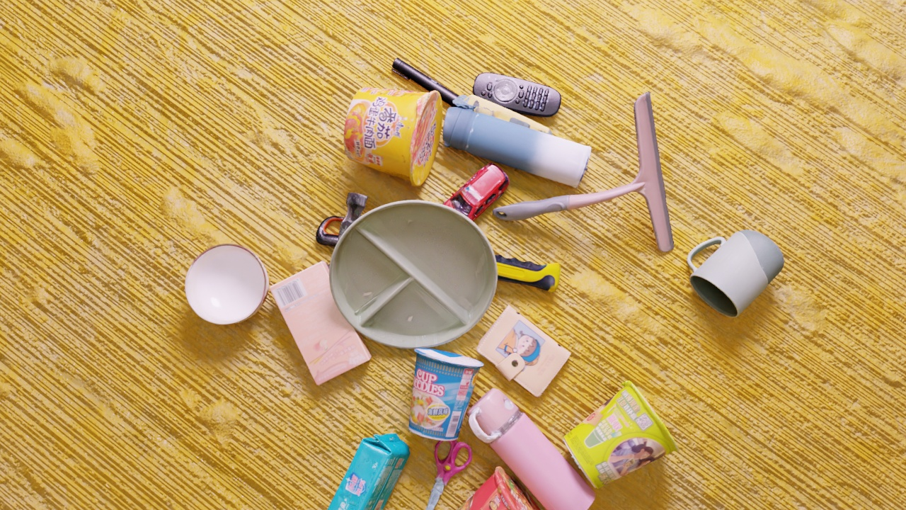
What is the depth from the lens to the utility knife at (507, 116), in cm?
98.5
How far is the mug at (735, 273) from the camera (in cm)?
93.1
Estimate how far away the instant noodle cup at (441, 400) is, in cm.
89.4
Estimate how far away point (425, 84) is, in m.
0.989
